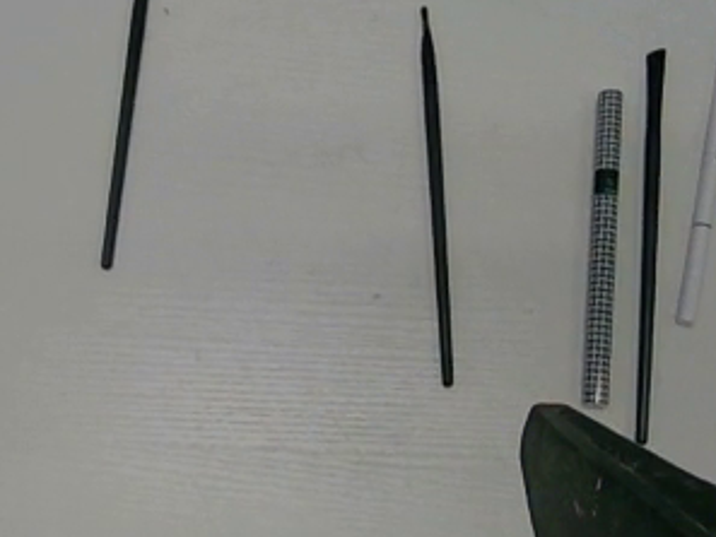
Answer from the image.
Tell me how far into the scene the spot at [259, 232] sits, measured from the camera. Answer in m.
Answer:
0.383m
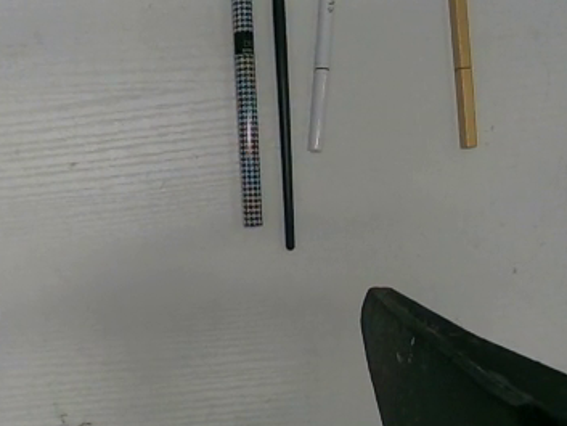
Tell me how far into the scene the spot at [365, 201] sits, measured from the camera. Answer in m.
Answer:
0.322m
